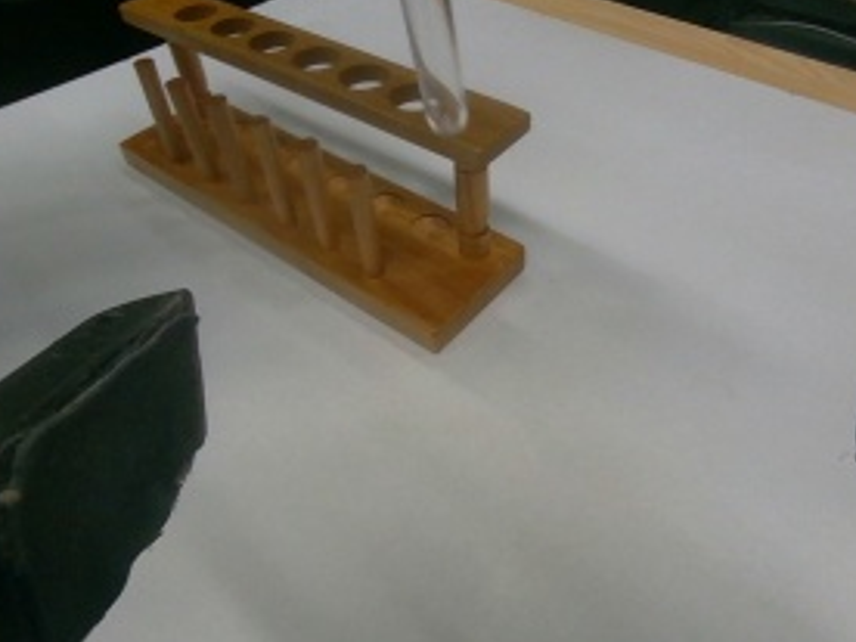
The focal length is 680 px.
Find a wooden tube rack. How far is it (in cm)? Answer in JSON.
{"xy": [414, 258], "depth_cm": 31.1}
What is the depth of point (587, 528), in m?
0.232
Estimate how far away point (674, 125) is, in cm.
41.1
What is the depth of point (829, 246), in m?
0.330
